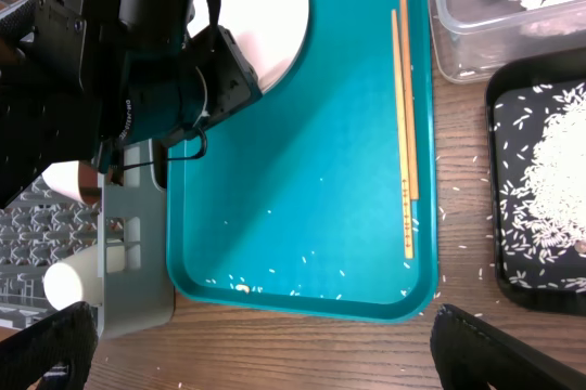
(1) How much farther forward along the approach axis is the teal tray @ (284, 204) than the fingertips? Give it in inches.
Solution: Around 11 inches to go.
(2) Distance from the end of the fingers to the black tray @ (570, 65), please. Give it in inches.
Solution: It measures 12 inches.
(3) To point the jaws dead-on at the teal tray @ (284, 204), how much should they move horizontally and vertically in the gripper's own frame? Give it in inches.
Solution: The sideways and vertical offset from the gripper's axis to the teal tray @ (284, 204) is 1 inch to the right and 4 inches down.
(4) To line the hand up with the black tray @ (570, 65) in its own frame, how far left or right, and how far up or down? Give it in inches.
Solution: Move the gripper 9 inches to the right and 2 inches up.
